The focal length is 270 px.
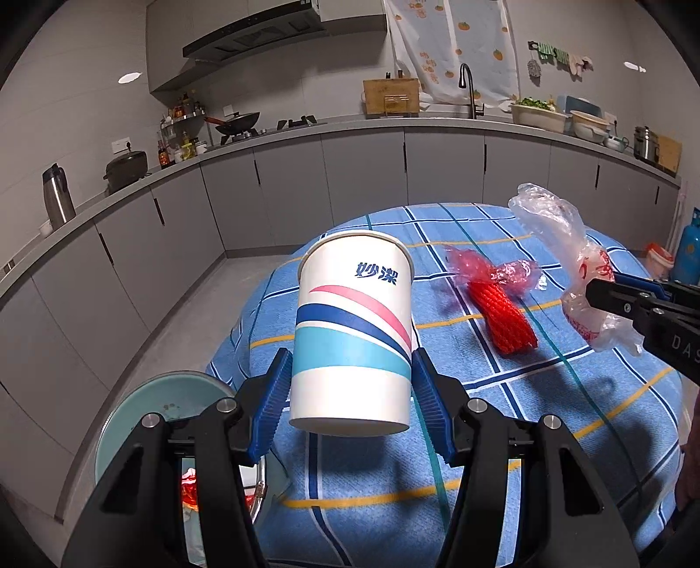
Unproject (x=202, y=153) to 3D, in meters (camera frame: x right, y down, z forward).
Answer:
(-0.937, -0.848, 1.370)

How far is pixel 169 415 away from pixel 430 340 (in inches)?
12.90

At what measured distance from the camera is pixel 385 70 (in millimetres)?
1388

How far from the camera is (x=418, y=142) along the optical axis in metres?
1.199

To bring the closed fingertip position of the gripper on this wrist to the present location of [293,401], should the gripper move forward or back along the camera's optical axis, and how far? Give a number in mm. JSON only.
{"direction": "back", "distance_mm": 31}

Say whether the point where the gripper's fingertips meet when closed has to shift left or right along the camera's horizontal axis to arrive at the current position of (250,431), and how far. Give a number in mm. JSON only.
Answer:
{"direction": "left", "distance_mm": 29}

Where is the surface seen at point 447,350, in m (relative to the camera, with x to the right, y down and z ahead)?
(0.089, 0.057, 0.232)

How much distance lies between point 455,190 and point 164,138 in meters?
2.154

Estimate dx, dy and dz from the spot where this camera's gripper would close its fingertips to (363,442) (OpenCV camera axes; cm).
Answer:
(0.9, 7.0, 3.1)

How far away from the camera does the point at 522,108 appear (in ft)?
3.478

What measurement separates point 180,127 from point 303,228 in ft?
4.755

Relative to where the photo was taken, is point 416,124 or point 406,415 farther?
point 416,124

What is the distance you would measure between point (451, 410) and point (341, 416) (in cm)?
3.7

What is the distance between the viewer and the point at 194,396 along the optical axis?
0.262m

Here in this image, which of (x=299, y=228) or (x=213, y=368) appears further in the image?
(x=299, y=228)

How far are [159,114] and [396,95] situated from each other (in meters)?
1.830

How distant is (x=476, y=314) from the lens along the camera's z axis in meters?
0.263

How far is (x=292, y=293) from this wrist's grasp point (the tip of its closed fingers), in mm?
202

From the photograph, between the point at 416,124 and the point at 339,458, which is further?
the point at 416,124

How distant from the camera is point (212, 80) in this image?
58.25 inches

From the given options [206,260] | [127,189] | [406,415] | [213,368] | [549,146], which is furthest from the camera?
[206,260]

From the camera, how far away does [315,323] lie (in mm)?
111

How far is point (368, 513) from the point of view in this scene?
4.73 inches

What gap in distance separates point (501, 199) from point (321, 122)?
125.9 centimetres

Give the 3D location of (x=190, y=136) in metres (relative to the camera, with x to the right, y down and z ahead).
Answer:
(-1.343, -1.264, 1.706)

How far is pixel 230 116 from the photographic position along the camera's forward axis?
1.467m

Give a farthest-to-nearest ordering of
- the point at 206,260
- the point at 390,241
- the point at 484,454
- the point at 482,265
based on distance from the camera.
the point at 206,260 > the point at 482,265 > the point at 390,241 > the point at 484,454
